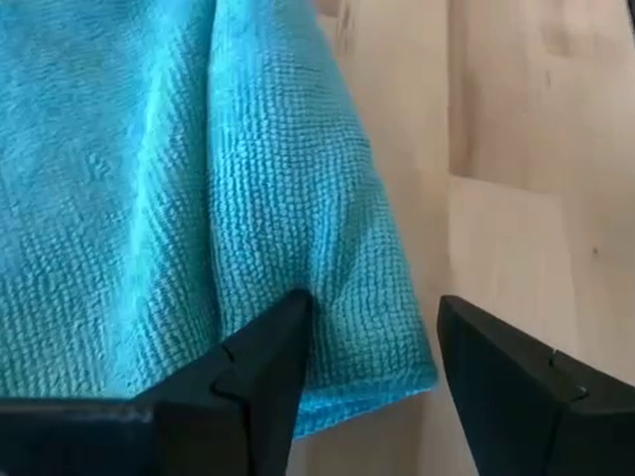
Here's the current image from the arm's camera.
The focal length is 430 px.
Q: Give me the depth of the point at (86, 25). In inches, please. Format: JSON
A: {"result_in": 5.6}
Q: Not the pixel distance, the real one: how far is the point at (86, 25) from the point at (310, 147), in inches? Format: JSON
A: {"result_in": 3.5}
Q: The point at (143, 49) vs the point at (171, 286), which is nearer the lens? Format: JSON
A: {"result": "point at (171, 286)"}
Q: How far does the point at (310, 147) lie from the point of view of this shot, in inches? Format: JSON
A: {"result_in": 4.6}
